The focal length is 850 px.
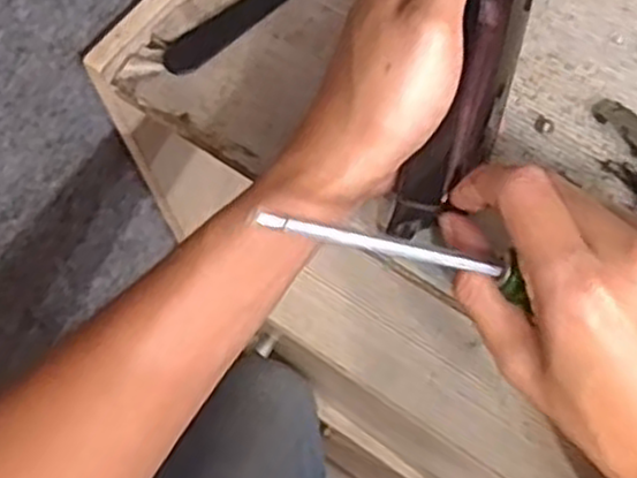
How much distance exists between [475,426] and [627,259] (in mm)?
368

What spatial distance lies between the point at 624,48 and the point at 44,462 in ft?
1.10

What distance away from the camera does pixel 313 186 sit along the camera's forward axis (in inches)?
13.88

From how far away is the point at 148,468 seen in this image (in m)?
0.40

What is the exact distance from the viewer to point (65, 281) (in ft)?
1.83

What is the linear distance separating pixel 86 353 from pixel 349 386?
54.8 centimetres

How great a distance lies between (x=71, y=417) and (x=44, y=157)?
16.2 centimetres

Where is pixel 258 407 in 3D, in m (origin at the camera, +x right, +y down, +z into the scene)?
(-0.052, 0.147, 0.775)

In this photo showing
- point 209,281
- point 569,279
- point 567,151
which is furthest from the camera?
point 567,151

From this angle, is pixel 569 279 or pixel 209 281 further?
pixel 209 281

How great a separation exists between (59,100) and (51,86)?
1.2cm

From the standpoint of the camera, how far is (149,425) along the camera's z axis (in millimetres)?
381

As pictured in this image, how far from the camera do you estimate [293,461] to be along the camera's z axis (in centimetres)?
76.0

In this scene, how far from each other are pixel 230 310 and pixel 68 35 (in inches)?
6.59

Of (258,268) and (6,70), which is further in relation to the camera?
(6,70)

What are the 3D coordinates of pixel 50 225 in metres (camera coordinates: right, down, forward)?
(-0.155, -0.009, 0.508)

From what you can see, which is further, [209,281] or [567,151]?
[567,151]

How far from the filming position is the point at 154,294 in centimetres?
36.7

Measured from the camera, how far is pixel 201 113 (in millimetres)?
434

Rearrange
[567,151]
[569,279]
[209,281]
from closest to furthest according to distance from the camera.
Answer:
[569,279] < [209,281] < [567,151]

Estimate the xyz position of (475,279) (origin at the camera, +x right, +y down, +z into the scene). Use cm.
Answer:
(6.3, 1.6, 33.9)

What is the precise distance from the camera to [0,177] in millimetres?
446

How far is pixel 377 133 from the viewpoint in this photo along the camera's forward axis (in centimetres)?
34.6
